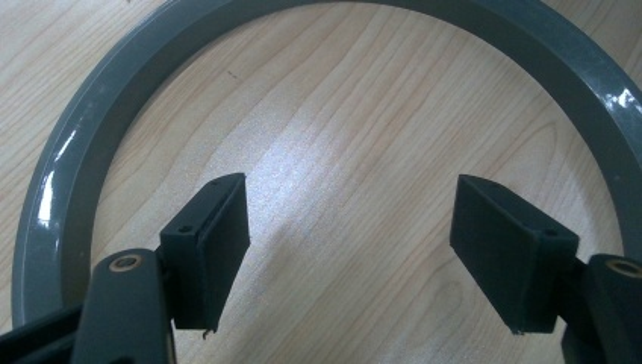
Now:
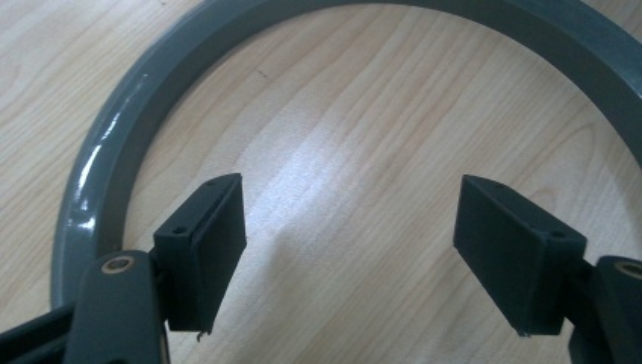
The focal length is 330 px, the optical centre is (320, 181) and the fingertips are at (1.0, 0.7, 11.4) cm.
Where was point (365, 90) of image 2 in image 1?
[336, 89]
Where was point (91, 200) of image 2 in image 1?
[55, 207]
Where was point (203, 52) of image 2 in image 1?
[170, 52]
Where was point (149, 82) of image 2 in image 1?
[113, 84]
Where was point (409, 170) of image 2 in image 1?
[379, 170]
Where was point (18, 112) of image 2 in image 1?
out of view
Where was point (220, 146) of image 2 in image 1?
[189, 149]
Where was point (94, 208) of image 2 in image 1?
[58, 215]
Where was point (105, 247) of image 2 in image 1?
[71, 256]
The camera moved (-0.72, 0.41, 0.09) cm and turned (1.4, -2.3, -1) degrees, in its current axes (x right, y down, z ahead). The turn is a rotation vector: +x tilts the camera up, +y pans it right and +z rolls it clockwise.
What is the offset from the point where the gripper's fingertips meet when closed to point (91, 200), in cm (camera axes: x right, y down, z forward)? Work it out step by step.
Match in image 1: (55, 207)
Lens distortion: small
With the camera's turn undone = (55, 207) rotated by (-1.4, 2.3, 1) degrees = (75, 210)
Shift in x = 75 - 91 = -16 px
Pixels from centre = 75 - 320 = -245 px
Depth = (focal length * move right - pixels from centre * move ahead) / shift = (330 * (-0.72) - (-245) * 0.09) / (-16) = (-237.6 - (-22.05)) / (-16) = -215.55 / (-16) = 13.5 cm
Right of the camera = (x - centre x) * depth / focal length = (91 - 320) * 13.5 / 330 = -9.4 cm
Down from the camera = (y - centre y) * depth / focal length = (200 - 181) * 13.5 / 330 = 0.8 cm
From the fingertips = (right, down, depth) - fingertips = (-9.4, 0.8, 13.5) - (1.0, 0.7, 11.4) = (-10.4, 0.1, 2.1) cm
Would the fingertips close on that exact spot? no
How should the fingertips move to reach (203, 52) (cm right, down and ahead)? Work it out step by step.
Match in image 1: (170, 52)
Lens distortion: small
With the camera's turn undone = (170, 52) rotated by (-1.4, 2.3, 1) degrees = (189, 61)
Shift in x = 189 - 203 = -14 px
Pixels from centre = 189 - 320 = -131 px
Depth = (focal length * move right - pixels from centre * move ahead) / shift = (330 * (-0.72) - (-131) * 0.09) / (-14) = (-237.6 - (-11.79)) / (-14) = -225.81 / (-14) = 16.1 cm
Right of the camera = (x - centre x) * depth / focal length = (203 - 320) * 16.1 / 330 = -5.7 cm
Down from the camera = (y - centre y) * depth / focal length = (52 - 181) * 16.1 / 330 = -6.3 cm
From the fingertips = (right, down, depth) - fingertips = (-5.7, -6.3, 16.1) - (1.0, 0.7, 11.4) = (-6.7, -7.0, 4.7) cm
Would the fingertips close on that exact spot? no
